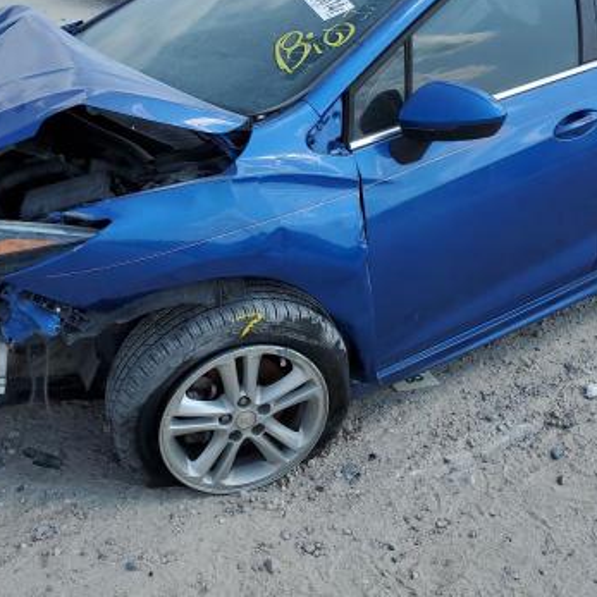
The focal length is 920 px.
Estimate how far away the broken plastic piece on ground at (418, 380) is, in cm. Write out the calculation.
Endpoints: (393, 389), (436, 377)
Actual size ≈ 16.9 cm
Size in the image = √((436 - 393)² + (389 - 377)²) = 45 px
Distance from the camera = focal length · actual size / size in the image = 920 · 16.9 / 45 = 345.5 cm
